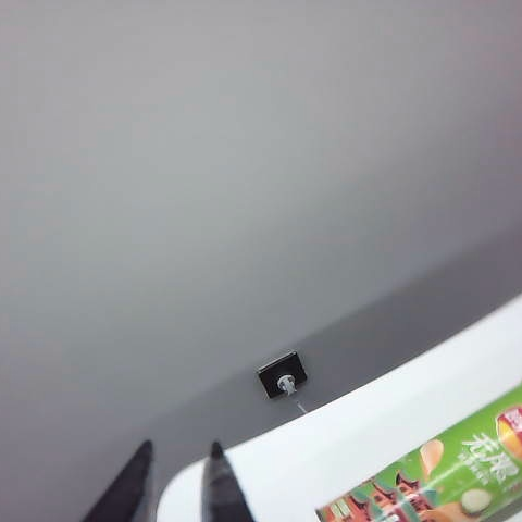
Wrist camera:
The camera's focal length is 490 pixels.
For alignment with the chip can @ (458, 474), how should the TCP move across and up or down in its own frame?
6.9 in right, then 9.0 in down
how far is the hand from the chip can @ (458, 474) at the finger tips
13.3 in
